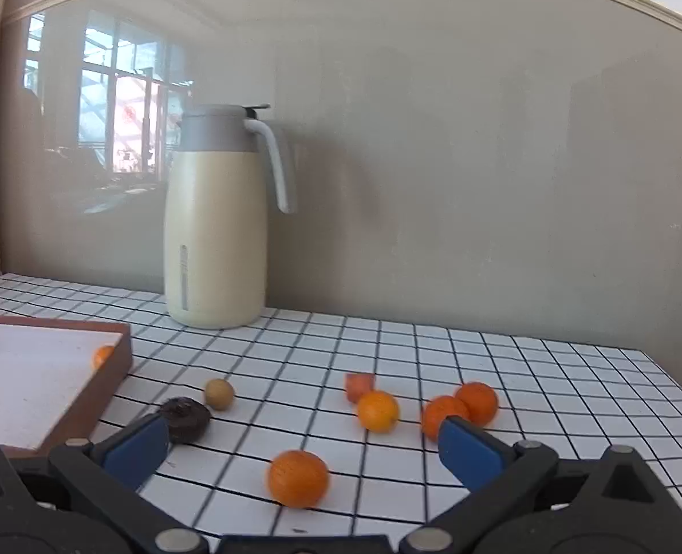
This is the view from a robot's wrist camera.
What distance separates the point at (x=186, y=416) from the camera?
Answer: 29.6 centimetres.
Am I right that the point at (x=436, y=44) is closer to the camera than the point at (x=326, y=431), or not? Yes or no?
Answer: No.
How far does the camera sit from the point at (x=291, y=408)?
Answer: 36.4 centimetres.
